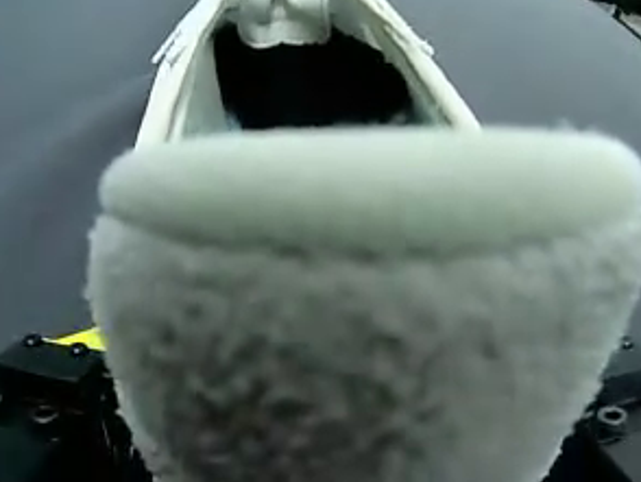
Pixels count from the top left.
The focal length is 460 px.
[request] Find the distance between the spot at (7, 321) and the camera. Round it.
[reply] about 13 centimetres
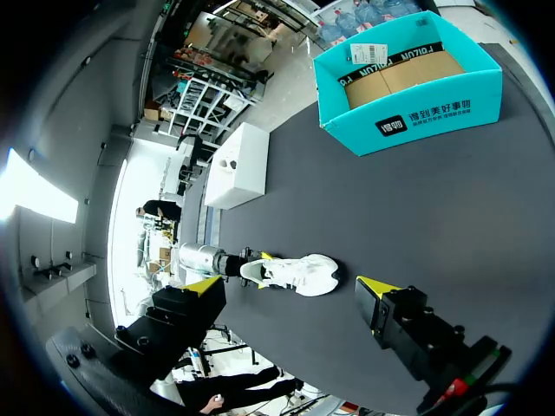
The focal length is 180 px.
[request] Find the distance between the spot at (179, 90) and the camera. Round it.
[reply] about 240 centimetres
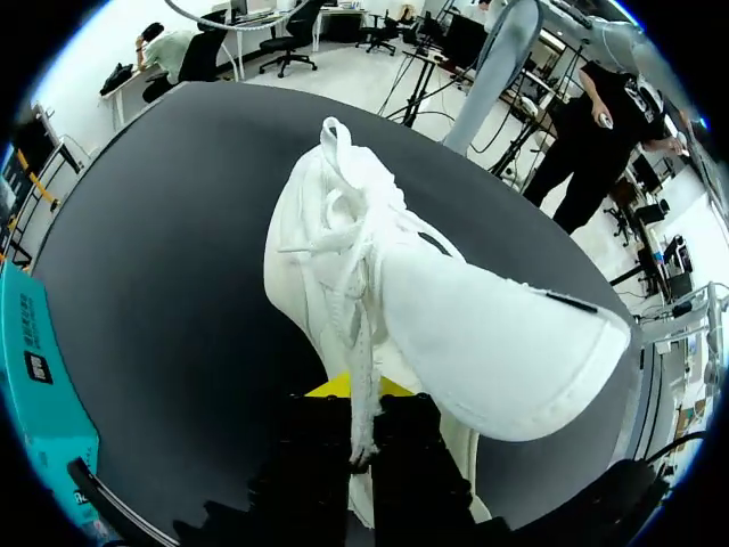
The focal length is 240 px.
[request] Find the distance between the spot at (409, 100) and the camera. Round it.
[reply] about 99 centimetres
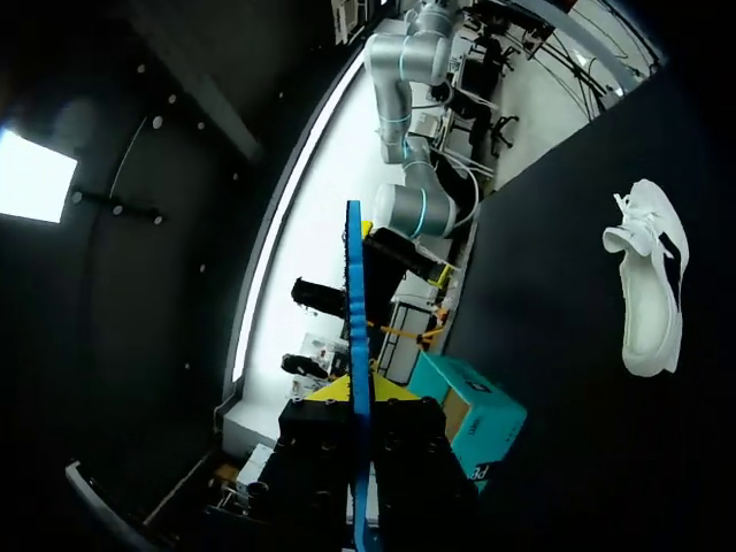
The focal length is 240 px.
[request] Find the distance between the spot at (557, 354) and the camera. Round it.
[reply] about 35 centimetres
